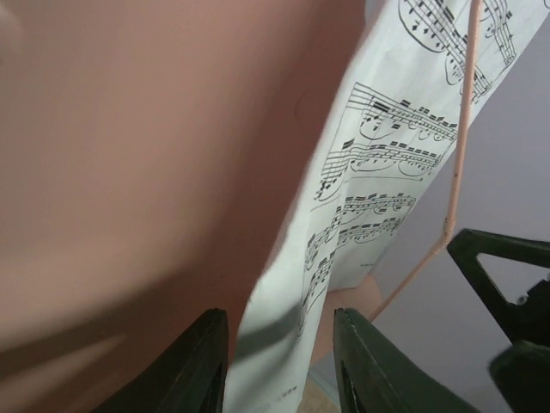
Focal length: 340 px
Relative to the camera, the spot at column 530, row 161 sits at a depth of 42 cm.
The distance between the lens and the spot at column 528, row 128 is 41 cm.
The camera is separated from the spot at column 226, row 339 by 9 cm.
The spot at column 205, row 378 appears at a camera distance of 7 cm.
